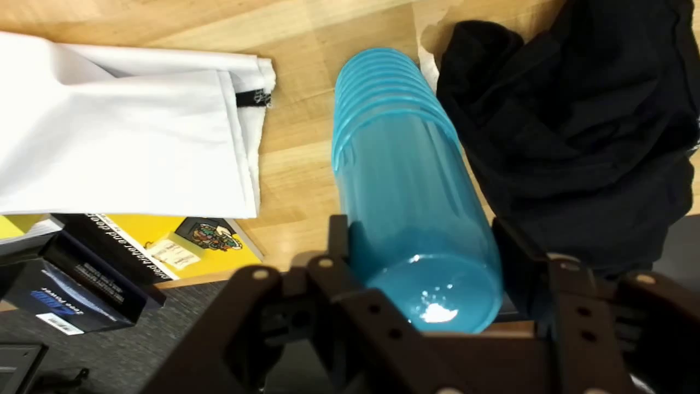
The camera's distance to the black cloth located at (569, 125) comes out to 24.9 centimeters.
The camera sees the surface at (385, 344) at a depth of 8.2 centimeters.
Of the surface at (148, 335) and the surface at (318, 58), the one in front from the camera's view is the surface at (318, 58).
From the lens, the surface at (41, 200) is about 39.3 centimeters away.
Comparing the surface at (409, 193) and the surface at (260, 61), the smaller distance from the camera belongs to the surface at (409, 193).
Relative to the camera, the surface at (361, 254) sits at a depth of 14.1 centimeters.
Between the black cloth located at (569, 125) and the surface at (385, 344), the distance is 22.3 centimeters.
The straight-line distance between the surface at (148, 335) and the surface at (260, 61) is 342.2 centimeters.
